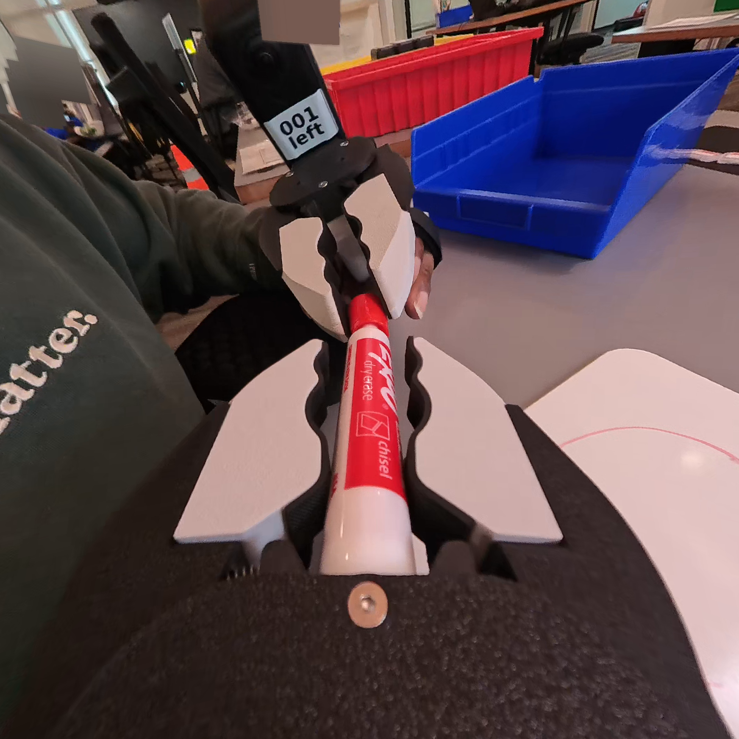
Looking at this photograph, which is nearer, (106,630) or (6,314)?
(106,630)

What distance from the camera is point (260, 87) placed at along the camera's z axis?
183mm

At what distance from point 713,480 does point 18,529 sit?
0.305 metres

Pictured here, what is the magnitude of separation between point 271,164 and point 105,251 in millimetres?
534

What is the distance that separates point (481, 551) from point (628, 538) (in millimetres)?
26

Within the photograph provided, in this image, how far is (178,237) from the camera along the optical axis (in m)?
0.328

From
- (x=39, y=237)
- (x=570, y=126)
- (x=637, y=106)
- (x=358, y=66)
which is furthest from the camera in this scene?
(x=358, y=66)

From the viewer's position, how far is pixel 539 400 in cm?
21.4

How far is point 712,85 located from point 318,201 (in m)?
0.380

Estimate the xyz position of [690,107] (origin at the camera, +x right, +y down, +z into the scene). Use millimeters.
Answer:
(262, -215, 278)

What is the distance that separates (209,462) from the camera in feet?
0.252

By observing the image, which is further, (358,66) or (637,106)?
(358,66)

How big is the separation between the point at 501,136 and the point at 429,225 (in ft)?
1.199

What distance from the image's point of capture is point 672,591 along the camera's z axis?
0.139 meters

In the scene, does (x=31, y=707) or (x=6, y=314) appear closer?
(x=31, y=707)

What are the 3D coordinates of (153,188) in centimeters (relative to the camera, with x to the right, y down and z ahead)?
(-20.8, -17.5, 32.5)

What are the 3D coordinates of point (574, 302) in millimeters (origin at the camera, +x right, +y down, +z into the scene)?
(165, -54, 275)

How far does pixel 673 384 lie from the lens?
0.206m

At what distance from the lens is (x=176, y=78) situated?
3.662 m

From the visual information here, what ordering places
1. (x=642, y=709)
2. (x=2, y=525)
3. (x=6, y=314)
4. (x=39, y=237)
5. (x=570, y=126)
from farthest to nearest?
(x=570, y=126)
(x=39, y=237)
(x=6, y=314)
(x=2, y=525)
(x=642, y=709)

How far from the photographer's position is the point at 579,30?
428.2 centimetres

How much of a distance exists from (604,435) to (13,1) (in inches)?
297.45

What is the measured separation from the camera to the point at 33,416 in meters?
0.153
